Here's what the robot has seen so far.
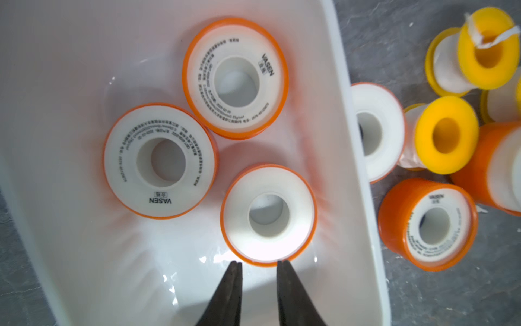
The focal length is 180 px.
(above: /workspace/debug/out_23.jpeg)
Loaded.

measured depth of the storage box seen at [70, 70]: 107mm
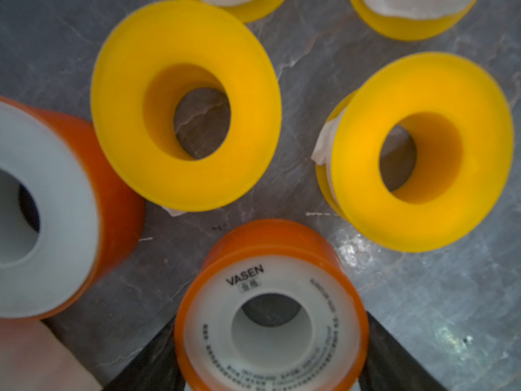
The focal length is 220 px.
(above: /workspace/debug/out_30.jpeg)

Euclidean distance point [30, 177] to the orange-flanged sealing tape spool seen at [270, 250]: 78mm
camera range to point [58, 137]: 69mm
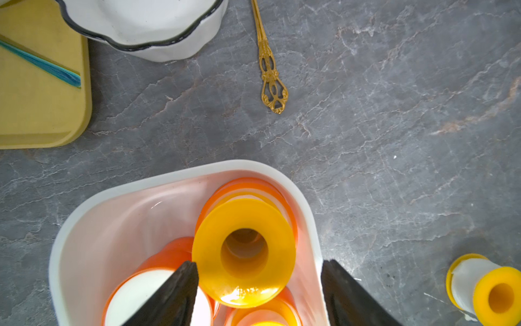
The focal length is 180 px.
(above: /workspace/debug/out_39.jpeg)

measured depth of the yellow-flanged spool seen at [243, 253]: 116mm
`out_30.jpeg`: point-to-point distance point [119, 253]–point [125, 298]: 31mm
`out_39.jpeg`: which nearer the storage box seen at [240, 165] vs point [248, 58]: the storage box seen at [240, 165]
